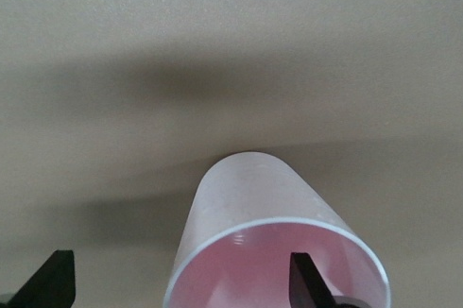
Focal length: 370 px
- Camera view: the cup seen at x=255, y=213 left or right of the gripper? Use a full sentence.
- Relative to the end effector, the cup seen at x=255, y=213 falls on the right.
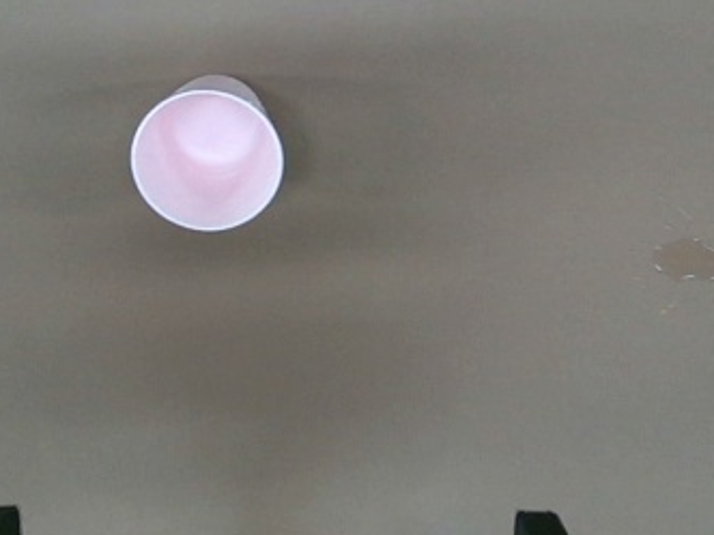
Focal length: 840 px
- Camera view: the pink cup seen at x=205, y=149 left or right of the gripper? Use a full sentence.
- Relative to the end effector, the pink cup seen at x=205, y=149 falls on the left.
